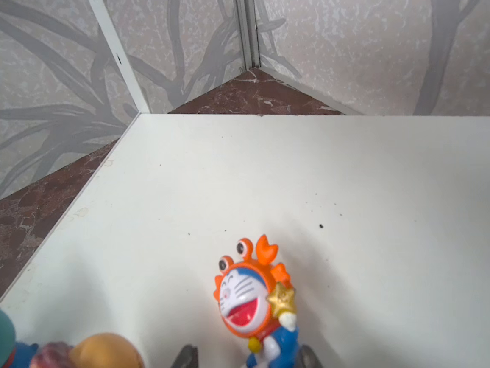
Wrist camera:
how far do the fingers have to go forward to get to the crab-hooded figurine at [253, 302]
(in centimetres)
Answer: 1.1 cm
